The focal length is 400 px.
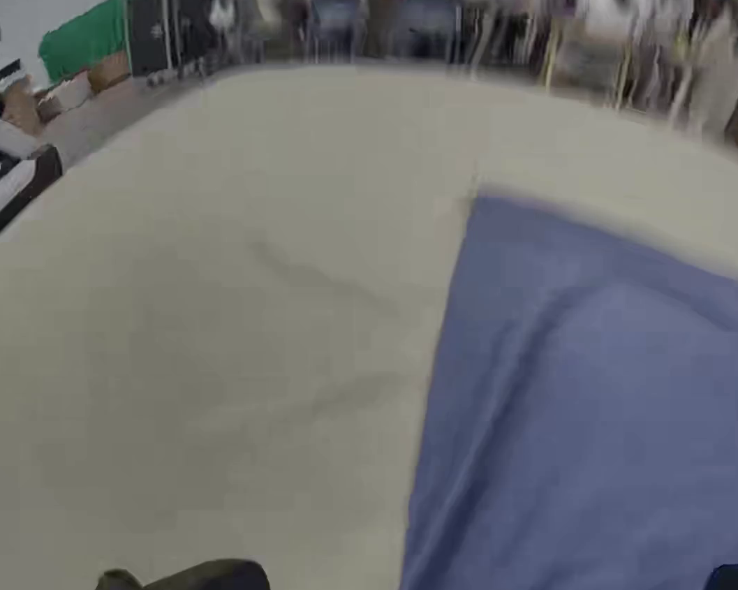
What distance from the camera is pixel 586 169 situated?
672 millimetres

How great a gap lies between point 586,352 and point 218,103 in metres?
1.06

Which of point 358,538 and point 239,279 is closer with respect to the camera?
point 358,538

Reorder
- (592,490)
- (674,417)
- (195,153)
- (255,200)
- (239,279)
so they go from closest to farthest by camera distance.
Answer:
(592,490) → (674,417) → (239,279) → (255,200) → (195,153)

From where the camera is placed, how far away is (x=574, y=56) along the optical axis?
2110 millimetres

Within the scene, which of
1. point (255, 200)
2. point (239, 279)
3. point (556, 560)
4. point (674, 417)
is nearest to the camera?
point (556, 560)

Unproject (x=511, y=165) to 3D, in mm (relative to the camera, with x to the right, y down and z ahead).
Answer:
(227, -229, 633)

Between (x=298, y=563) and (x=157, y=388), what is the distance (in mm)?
183

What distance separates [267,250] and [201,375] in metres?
0.17

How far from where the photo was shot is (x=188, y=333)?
34.4 centimetres

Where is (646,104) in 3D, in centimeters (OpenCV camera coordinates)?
(224.7, -186.4, 272.2)

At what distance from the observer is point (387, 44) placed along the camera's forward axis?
276.2 cm

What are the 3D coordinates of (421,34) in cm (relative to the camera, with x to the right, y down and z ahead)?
(23.3, -194.1, 259.3)

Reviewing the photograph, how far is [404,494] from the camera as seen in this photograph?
234 millimetres

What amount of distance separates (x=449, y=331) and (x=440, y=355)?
3.0cm

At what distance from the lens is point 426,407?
283mm

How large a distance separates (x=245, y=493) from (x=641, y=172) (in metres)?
0.93

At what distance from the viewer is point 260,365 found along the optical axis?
1.032 feet

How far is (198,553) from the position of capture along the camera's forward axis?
0.20 meters

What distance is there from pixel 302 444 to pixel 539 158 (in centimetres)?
66.0

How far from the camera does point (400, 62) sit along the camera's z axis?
123.62 inches

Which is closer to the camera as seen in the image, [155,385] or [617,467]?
[617,467]

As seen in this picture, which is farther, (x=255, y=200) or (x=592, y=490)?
(x=255, y=200)
